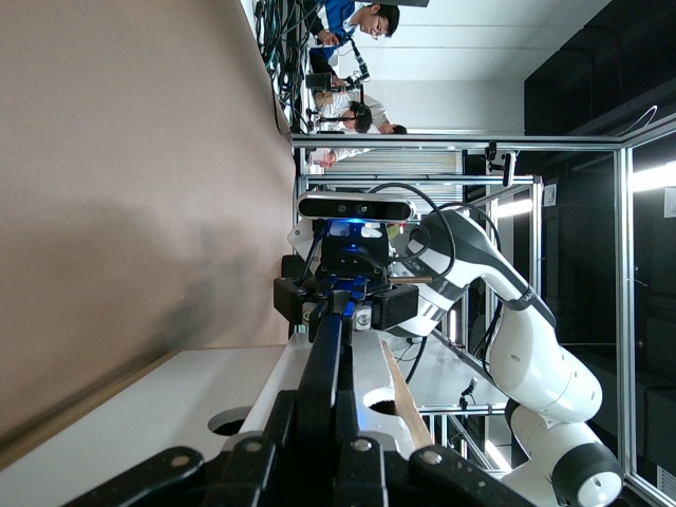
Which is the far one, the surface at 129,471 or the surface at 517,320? The surface at 517,320.
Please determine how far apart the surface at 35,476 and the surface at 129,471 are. 4.9 in.
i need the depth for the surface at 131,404 10.3 in.
